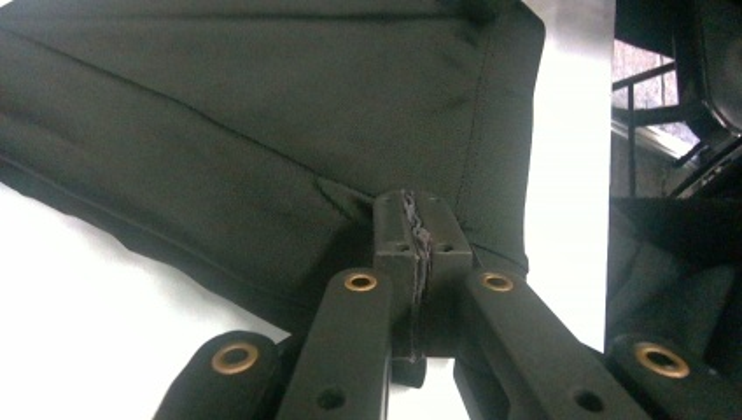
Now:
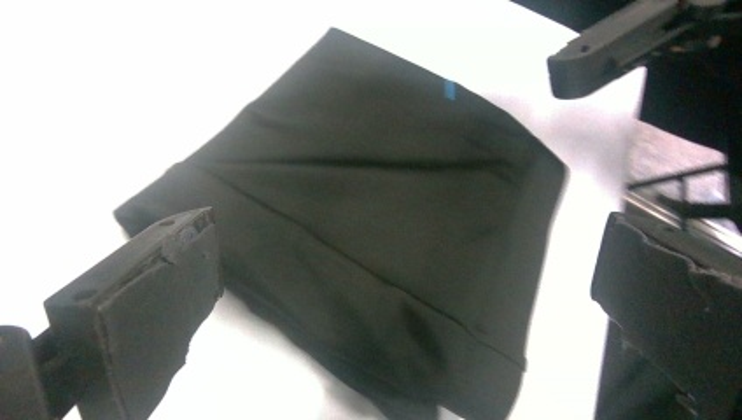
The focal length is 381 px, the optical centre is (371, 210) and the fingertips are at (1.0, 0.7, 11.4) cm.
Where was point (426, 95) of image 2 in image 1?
out of view
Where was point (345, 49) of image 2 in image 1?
out of view
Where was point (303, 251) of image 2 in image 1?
[191, 140]
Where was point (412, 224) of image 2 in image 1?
[351, 98]
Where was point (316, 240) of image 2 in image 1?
[210, 123]
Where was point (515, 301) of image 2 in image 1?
[502, 191]
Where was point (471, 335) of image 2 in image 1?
[454, 234]
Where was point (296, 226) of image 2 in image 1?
[175, 105]
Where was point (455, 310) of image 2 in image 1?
[426, 205]
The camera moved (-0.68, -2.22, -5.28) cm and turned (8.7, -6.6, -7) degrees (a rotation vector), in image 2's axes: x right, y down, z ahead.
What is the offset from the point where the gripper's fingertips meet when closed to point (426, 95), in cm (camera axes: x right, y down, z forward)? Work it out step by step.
Same point in image 1: out of view, so can't triangulate
Depth by eye: about 26.0 cm
Right of the camera = (x - centre x) * depth / focal length = (426 - 371) * 26.0 / 381 = 3.8 cm
Down from the camera = (y - centre y) * depth / focal length = (95 - 210) * 26.0 / 381 = -7.8 cm
Offset = (right, down, depth) - fingertips = (3.8, -7.8, 26.0) - (1.0, 0.7, 11.4) = (2.8, -8.5, 14.6) cm
Between the fingers? no
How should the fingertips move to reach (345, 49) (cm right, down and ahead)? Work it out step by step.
Same point in image 1: out of view, so can't triangulate
Depth by eye: about 27.5 cm
Right of the camera = (x - centre x) * depth / focal length = (345 - 371) * 27.5 / 381 = -1.9 cm
Down from the camera = (y - centre y) * depth / focal length = (49 - 210) * 27.5 / 381 = -11.6 cm
Offset = (right, down, depth) - fingertips = (-1.9, -11.6, 27.5) - (1.0, 0.7, 11.4) = (-2.9, -12.3, 16.1) cm
Between the fingers? no
